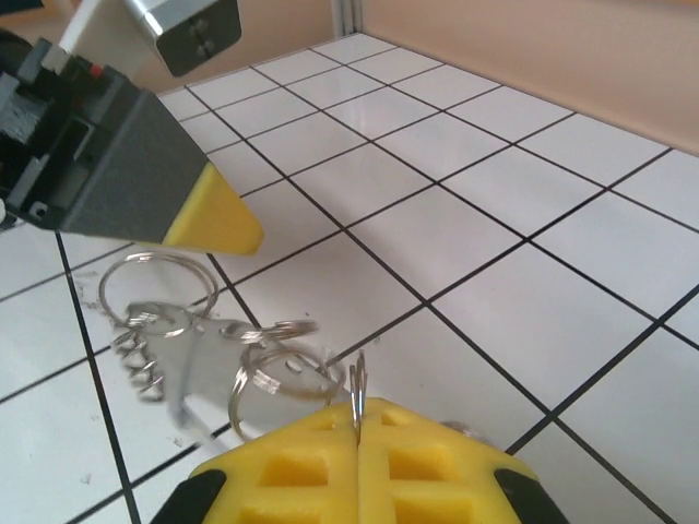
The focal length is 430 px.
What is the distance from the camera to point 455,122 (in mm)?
461

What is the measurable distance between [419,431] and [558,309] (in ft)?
0.772

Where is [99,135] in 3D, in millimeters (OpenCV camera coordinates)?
(-89, -47, 152)

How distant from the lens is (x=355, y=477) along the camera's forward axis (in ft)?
0.202

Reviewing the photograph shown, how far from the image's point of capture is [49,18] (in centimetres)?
54.3

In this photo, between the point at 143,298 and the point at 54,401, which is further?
the point at 143,298

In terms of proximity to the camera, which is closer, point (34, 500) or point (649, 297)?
point (34, 500)

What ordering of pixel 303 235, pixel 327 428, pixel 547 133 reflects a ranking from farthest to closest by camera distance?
1. pixel 547 133
2. pixel 303 235
3. pixel 327 428

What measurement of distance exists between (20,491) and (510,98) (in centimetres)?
54.0

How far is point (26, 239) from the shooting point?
1.235 ft

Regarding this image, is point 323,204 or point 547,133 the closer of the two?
point 323,204

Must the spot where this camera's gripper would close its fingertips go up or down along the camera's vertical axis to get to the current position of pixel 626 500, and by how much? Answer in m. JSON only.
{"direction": "down", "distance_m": 0.073}

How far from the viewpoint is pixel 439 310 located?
284 millimetres

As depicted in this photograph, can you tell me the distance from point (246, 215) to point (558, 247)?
240 millimetres

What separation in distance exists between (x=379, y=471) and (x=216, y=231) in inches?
5.00

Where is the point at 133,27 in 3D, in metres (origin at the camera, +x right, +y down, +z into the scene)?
(-0.095, -0.105, 0.188)

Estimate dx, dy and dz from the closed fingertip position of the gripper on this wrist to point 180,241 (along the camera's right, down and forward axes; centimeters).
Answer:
(-6.4, -4.4, 6.6)

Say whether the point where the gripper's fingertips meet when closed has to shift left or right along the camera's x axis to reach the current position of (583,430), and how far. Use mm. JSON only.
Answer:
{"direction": "right", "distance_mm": 119}

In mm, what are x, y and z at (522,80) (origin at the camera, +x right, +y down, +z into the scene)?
(212, -228, 524)

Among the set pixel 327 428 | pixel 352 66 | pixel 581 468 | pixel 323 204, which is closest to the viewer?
pixel 327 428

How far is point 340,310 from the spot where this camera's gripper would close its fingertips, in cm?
19.8

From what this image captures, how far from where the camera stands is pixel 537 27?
1.596ft

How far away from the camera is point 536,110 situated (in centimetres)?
46.5

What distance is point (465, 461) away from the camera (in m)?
0.065

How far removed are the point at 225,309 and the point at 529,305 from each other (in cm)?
20.4

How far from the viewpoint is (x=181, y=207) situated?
158mm

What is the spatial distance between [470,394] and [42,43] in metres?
0.247
